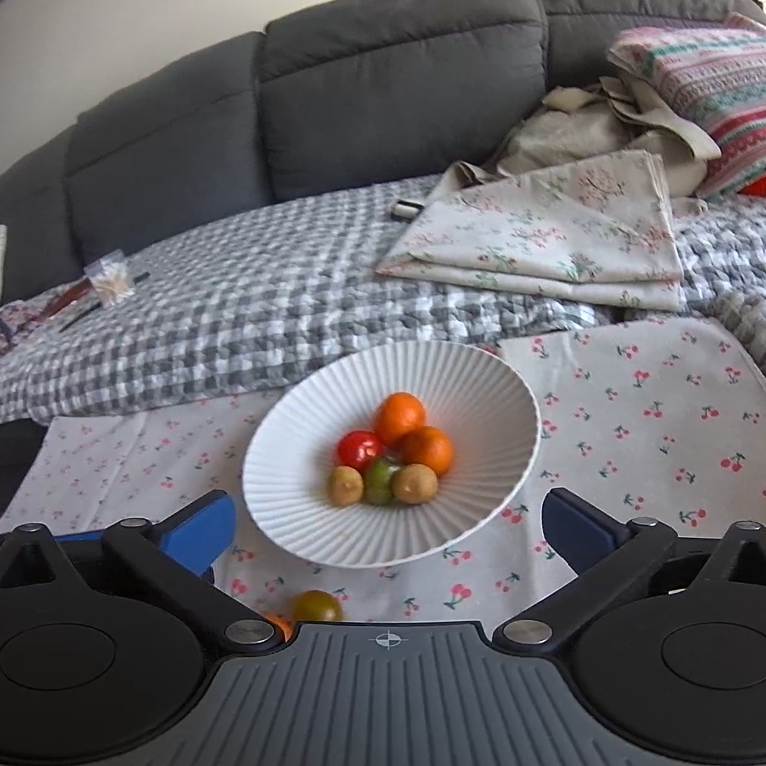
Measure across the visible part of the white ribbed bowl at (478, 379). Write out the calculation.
True span: about 21.2 cm
Edge pixels: (253, 520), (530, 388)
Apparent span = sqrt((530 - 253)^2 + (520 - 388)^2) = 307 px
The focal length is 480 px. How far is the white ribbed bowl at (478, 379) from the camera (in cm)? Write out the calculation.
Depth = focal length * true span / apparent span = 480 * 21.2 / 307 = 33.1 cm
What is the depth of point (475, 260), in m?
0.44
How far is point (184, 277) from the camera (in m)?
0.66
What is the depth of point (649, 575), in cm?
6.9
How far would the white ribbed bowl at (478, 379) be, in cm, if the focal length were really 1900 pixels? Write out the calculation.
Depth = focal length * true span / apparent span = 1900 * 21.2 / 307 = 131.2 cm
